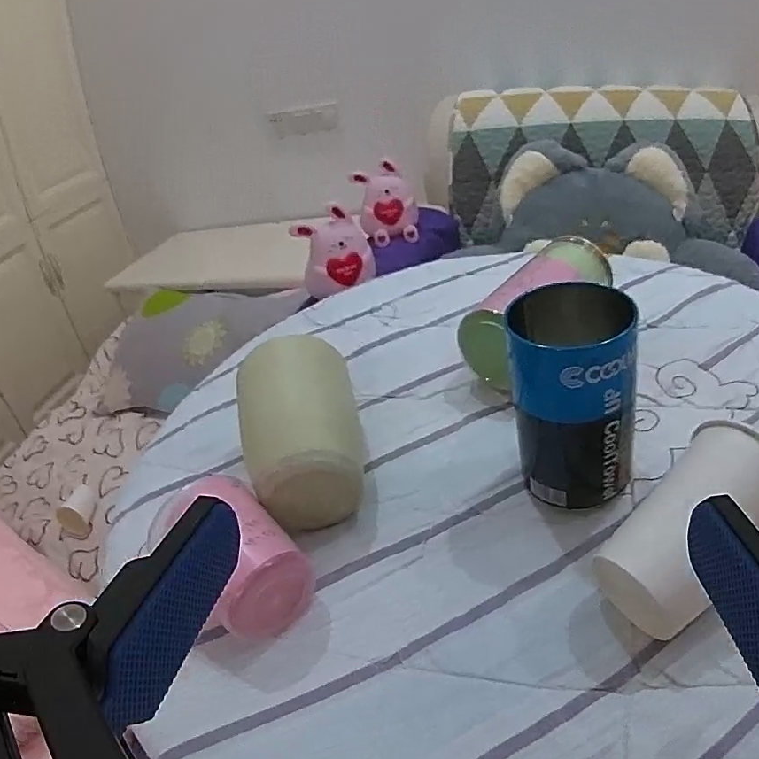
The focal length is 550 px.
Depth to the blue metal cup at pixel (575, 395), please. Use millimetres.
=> 240 mm.
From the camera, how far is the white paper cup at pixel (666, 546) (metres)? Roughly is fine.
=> 0.19 m.
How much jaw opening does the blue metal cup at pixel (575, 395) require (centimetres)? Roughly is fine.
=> 6 cm.
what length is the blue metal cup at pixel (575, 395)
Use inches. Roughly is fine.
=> 5 in.
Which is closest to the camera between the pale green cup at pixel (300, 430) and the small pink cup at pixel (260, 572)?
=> The small pink cup.
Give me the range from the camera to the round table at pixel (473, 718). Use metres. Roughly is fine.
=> 0.19 m.
